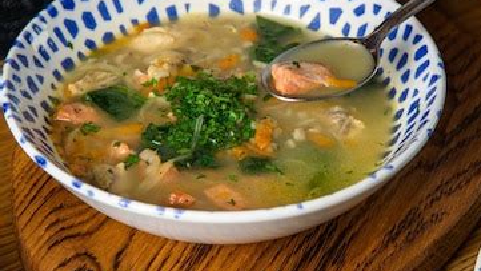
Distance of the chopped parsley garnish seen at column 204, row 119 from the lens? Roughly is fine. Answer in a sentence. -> The chopped parsley garnish seen at column 204, row 119 lies at roughly 732 mm from the camera.
